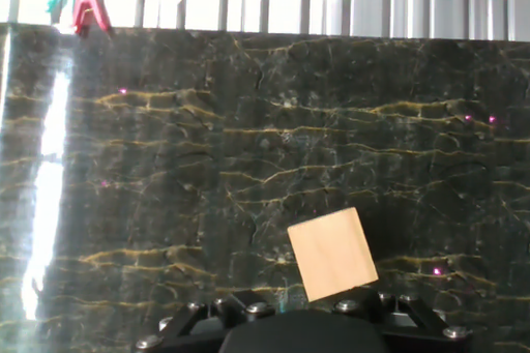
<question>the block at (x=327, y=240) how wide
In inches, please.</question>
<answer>Something like 2.3 in.</answer>
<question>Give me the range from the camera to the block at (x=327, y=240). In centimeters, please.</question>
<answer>37.9 cm.</answer>
